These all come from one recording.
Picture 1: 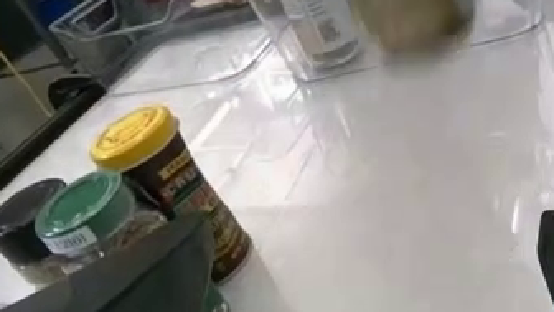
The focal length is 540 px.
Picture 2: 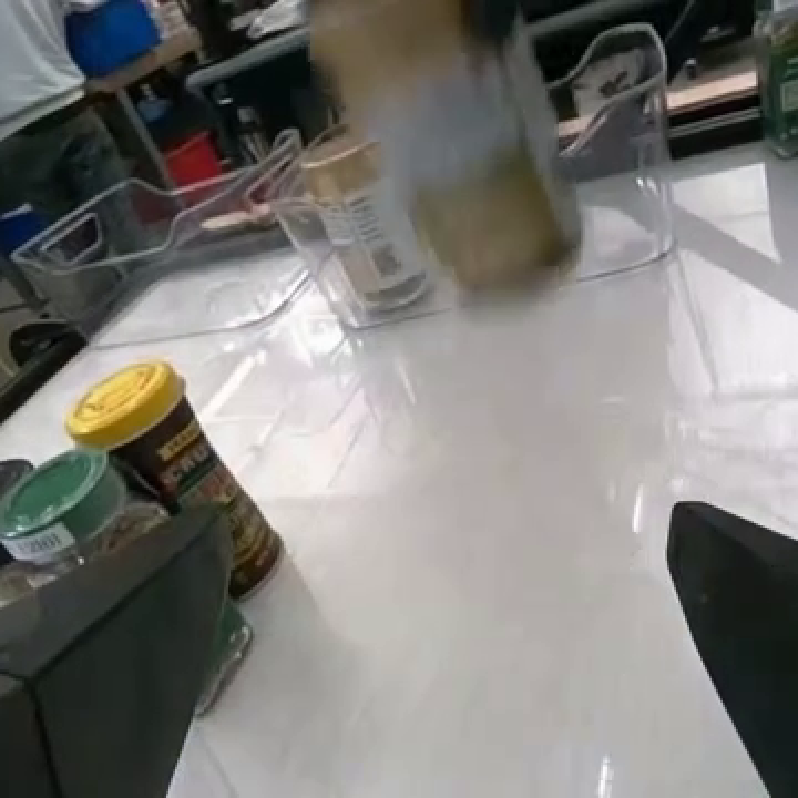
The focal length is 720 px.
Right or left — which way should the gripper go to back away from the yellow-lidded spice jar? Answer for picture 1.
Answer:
right
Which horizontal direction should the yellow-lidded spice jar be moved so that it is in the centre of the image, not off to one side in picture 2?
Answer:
right
